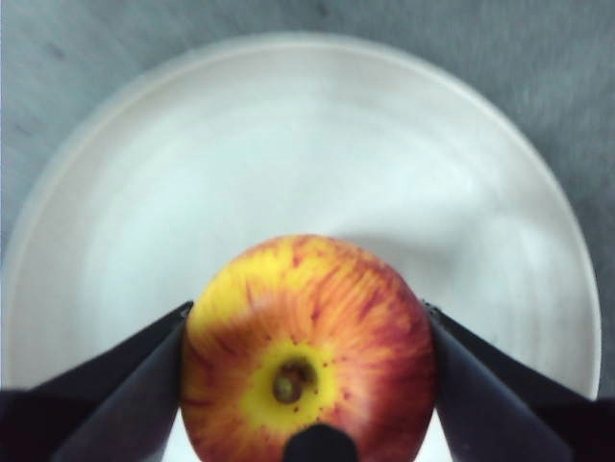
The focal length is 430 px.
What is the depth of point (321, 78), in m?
0.174
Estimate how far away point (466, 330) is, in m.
0.113
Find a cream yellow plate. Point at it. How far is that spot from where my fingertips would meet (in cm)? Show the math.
Where the fingertips would meet: at (314, 313), depth ≈ 13.4 cm
Cream yellow plate: at (289, 143), depth ≈ 17.3 cm
Forward = object depth - fingertip depth = 17.3 - 13.4 = 3.9 cm
Right of the fingertips ≈ -1.0 cm
Down from the fingertips ≈ -6.0 cm
Straight-line distance = √(forward² + right² + down²) = √(3.9² + (-1.0)² + (-6.0)²) = 7.2 cm
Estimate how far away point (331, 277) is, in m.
0.103
